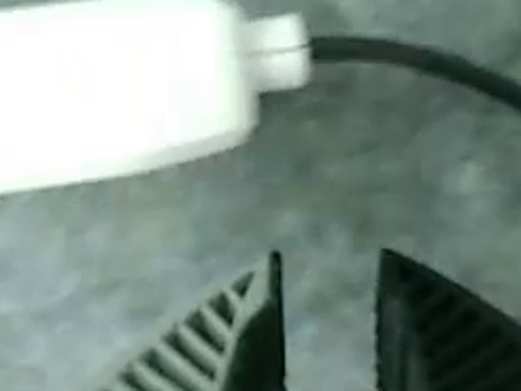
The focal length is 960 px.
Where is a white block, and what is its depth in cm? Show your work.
Position in the image: (26, 96)
Edge pixels: (52, 4), (75, 184)
Size in the image = √((75 - 52)² + (184 - 4)²) = 181 px
True size ≈ 2.1 cm
Depth = focal length × true size / size in the image = 960 × 2.1 / 181 = 11.1 cm
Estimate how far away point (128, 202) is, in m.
0.14
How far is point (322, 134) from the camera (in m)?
0.14
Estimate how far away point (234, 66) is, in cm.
11.7
